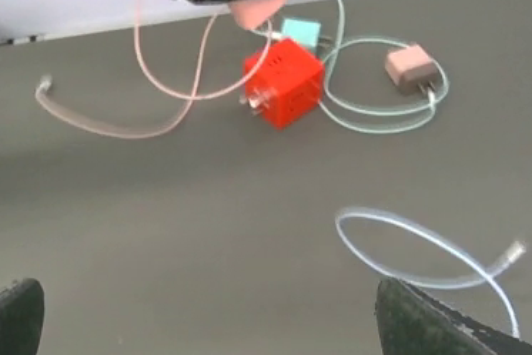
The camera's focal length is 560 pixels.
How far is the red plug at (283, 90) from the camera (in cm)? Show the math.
Real span: about 7.9 cm
Endpoints: (264, 118), (309, 53)
Apparent span = sqrt((309 - 264)^2 + (118 - 53)^2) = 79 px
Distance = focal length * real span / apparent span = 560 * 7.9 / 79 = 56.0 cm
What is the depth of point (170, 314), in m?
0.50
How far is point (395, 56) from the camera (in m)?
0.60
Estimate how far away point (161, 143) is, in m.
0.60
